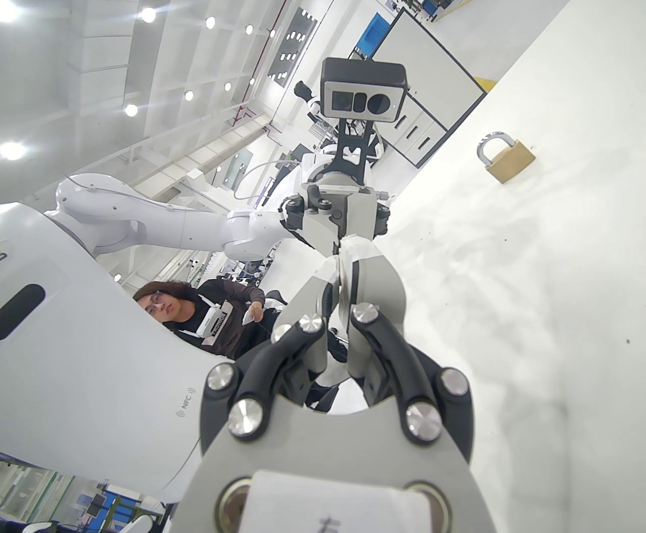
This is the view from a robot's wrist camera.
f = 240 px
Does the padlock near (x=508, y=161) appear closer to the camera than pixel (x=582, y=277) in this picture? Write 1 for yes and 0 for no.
0
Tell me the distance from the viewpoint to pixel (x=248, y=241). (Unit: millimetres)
506
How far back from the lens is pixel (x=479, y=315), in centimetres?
24.0
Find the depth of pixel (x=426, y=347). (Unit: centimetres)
27.6
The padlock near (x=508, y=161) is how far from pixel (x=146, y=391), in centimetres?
55.8
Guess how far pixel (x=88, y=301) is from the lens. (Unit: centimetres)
30.1
